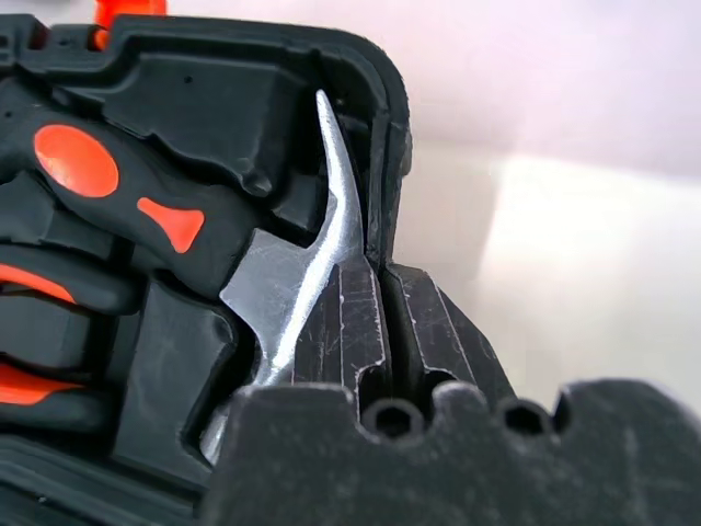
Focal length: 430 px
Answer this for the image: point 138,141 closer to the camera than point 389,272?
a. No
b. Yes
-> a
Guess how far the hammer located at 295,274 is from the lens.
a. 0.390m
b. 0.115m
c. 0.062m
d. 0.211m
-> b
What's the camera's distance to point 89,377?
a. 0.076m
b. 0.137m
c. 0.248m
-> b
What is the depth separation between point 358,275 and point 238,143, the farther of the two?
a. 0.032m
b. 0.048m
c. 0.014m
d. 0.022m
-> a
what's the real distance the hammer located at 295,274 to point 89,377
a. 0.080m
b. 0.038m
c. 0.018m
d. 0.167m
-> a
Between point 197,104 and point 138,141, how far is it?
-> 0.021m
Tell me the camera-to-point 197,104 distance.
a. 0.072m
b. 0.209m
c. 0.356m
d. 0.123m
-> d
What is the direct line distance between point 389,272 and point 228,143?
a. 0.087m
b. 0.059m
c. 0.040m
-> b
